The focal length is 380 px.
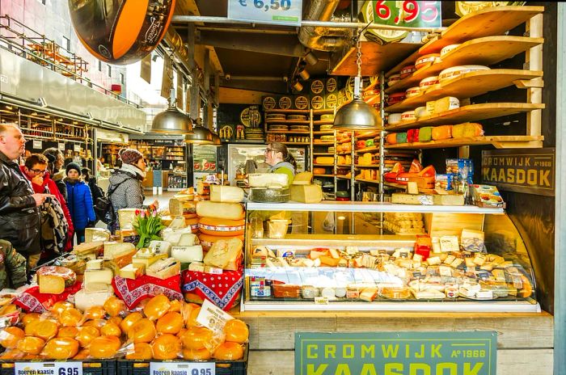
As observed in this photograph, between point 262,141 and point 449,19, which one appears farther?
point 262,141

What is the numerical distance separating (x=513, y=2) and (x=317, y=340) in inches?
108

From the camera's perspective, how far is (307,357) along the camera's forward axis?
2.38 meters

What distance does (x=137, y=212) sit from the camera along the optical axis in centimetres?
311

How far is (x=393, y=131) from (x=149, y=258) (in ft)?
12.4

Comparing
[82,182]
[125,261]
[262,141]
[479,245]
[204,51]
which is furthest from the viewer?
[262,141]

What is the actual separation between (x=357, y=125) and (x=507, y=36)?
123cm

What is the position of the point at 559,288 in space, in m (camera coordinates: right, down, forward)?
(1.76, 0.64, 2.43)

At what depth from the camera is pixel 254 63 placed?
9.60 metres

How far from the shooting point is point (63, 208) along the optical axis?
5293mm

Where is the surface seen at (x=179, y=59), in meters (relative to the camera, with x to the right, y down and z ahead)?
(-1.54, -1.90, 5.65)

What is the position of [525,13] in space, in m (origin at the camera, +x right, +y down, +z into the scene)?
(1.69, -1.21, 2.66)

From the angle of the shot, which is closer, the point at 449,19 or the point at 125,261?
the point at 125,261

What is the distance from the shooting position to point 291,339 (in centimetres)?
238

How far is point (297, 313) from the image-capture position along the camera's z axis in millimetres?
2418

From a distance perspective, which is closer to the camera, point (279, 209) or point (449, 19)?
point (279, 209)

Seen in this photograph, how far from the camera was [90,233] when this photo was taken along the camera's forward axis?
10.4 feet

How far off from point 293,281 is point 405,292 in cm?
75

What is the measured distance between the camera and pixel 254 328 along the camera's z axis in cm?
236

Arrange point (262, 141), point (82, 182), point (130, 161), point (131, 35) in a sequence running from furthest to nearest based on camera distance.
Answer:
point (262, 141) → point (82, 182) → point (130, 161) → point (131, 35)

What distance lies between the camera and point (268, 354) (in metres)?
2.39

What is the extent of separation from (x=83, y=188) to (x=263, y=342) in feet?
15.6

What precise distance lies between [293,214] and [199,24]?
4572 mm
